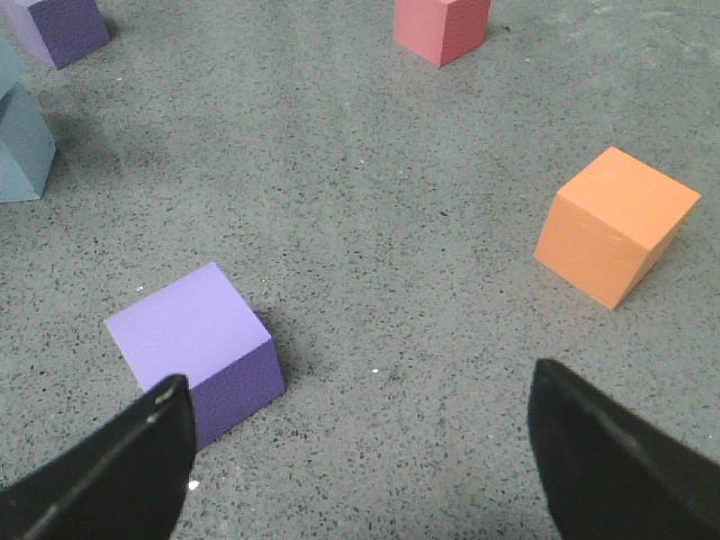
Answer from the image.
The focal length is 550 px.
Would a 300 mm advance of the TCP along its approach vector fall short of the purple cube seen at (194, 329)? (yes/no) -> no
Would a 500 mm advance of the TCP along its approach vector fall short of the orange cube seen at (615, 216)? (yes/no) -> no
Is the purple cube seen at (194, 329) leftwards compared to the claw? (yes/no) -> yes
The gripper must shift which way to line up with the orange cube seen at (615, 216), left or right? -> right
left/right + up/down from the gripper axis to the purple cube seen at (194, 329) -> left by 84 mm and down by 58 mm
